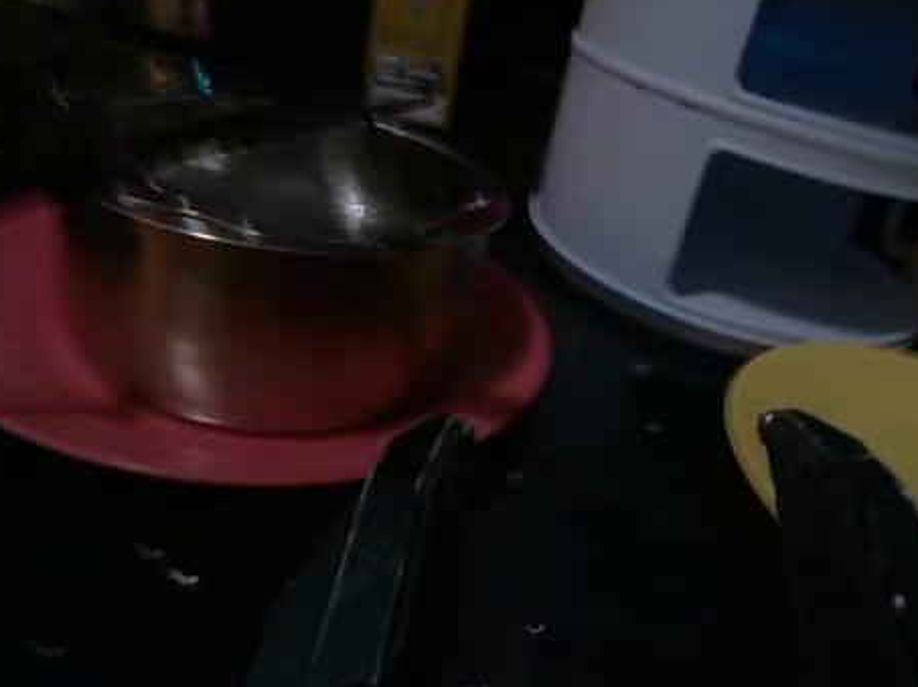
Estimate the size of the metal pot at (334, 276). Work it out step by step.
Real size ≈ 12.7 cm
Endpoints: (67, 308), (480, 260)
Size in the image = √((480 − 67)² + (308 − 260)²) = 416 px
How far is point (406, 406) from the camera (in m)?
0.283
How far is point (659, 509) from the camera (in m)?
0.278
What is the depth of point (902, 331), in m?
0.424
